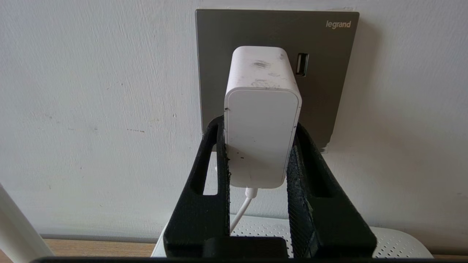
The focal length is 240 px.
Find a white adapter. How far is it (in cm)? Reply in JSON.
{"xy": [261, 120], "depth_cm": 10.0}
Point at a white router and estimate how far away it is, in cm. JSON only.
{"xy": [393, 243], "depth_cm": 18.2}
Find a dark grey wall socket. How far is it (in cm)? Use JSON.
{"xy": [328, 73], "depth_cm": 14.1}
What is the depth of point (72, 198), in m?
0.213
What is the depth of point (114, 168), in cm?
19.4
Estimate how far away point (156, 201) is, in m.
0.209
